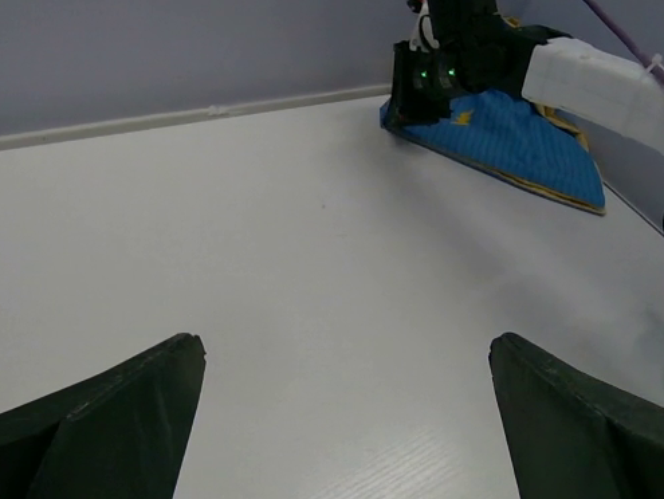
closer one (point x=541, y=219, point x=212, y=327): point x=212, y=327
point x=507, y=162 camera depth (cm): 75.0
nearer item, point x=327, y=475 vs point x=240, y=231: point x=327, y=475
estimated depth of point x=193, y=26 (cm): 64.2
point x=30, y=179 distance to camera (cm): 57.4
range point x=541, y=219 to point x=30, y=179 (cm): 60.9
